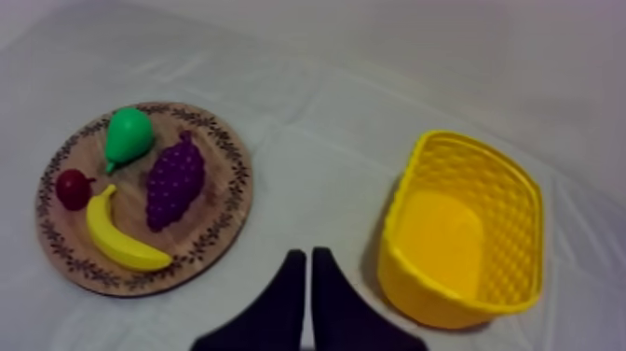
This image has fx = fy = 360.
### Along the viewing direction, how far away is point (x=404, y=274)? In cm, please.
30.7

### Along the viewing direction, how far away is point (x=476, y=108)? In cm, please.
60.2

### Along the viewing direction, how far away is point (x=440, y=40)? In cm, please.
55.7

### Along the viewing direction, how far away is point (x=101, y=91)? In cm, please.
51.6

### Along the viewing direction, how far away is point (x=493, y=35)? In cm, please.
51.2

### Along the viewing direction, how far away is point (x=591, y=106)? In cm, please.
50.5

